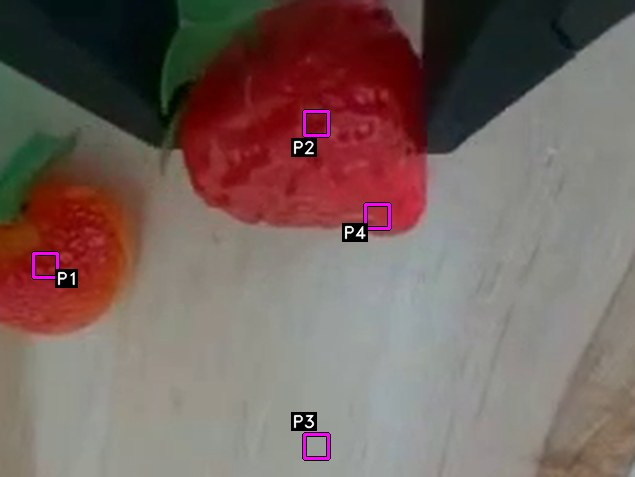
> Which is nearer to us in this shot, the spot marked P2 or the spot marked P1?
the spot marked P2
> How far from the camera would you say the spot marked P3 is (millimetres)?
141 millimeters
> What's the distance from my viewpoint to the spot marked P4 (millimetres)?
108 millimeters
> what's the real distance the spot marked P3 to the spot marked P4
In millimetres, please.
52 millimeters
